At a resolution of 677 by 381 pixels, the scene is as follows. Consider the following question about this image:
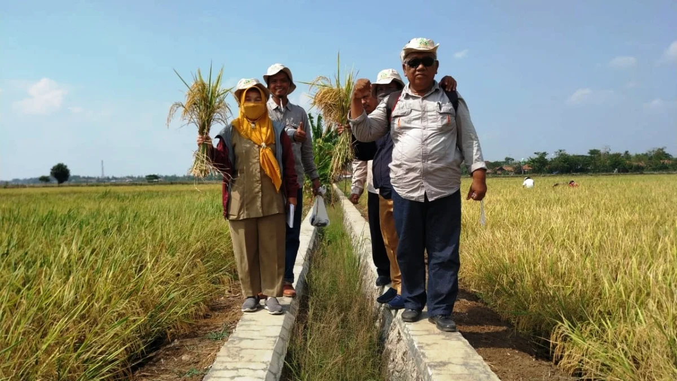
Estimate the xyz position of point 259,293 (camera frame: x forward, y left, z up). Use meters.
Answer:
(3.36, 0.61, -0.78)

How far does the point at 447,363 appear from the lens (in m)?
2.25

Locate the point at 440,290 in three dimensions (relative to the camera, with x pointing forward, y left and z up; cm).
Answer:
(277, -64, -63)

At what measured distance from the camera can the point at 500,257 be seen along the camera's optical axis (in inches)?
139

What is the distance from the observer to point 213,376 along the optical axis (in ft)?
7.25

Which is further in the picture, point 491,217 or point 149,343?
point 491,217

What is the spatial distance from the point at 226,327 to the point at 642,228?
4.26m

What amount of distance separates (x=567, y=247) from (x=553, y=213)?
251 centimetres

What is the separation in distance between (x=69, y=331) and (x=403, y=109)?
2.26 meters

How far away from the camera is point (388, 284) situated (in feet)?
12.9

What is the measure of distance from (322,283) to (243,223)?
55.7 inches

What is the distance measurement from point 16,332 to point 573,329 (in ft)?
9.09

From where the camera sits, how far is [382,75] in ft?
11.0

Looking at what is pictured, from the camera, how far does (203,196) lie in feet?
39.0

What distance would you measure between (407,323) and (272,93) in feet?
6.68

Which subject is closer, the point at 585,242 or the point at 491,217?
the point at 585,242

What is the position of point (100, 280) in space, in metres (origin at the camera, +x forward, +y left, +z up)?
(2.65, 1.43, -0.54)

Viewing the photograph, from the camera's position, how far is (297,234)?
12.1ft

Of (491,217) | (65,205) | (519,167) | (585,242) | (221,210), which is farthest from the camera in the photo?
(519,167)

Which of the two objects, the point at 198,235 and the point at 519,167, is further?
the point at 519,167

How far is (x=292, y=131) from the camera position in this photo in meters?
3.54

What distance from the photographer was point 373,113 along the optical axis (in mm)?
3059

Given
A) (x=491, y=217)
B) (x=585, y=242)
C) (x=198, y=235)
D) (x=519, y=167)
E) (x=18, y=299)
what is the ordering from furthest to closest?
1. (x=519, y=167)
2. (x=491, y=217)
3. (x=198, y=235)
4. (x=585, y=242)
5. (x=18, y=299)
